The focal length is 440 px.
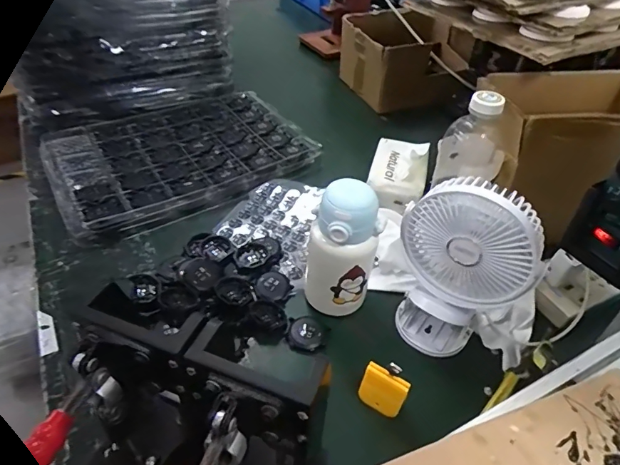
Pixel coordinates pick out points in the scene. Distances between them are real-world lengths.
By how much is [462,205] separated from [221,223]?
0.377 metres

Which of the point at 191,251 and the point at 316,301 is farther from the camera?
the point at 191,251

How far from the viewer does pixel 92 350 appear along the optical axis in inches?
11.47

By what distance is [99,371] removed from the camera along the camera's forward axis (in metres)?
0.303

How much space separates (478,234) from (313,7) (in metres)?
1.605

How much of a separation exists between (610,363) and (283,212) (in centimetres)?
48.0

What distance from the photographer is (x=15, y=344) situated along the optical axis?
1.258 metres

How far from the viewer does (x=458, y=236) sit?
0.504 meters

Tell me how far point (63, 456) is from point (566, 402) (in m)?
0.474

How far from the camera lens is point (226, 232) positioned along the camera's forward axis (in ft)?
2.274

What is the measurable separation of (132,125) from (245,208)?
0.366 m

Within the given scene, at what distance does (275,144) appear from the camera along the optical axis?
33.43 inches

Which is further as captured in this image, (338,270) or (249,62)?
(249,62)

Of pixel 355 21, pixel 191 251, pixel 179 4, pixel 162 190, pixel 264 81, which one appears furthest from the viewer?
pixel 264 81

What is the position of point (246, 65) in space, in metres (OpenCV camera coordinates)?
(-0.163, -0.425, 1.129)

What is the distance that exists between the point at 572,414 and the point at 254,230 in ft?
1.576

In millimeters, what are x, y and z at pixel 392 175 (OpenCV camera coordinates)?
(134, -94, 721)

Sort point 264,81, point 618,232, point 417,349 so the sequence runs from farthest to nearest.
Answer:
1. point 264,81
2. point 417,349
3. point 618,232

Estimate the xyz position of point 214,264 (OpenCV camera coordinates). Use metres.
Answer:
(-0.136, 0.046, 0.627)

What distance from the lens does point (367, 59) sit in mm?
981

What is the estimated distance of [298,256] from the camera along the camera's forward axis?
2.166 feet

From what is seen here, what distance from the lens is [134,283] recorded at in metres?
0.578

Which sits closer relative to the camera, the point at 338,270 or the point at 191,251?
the point at 338,270
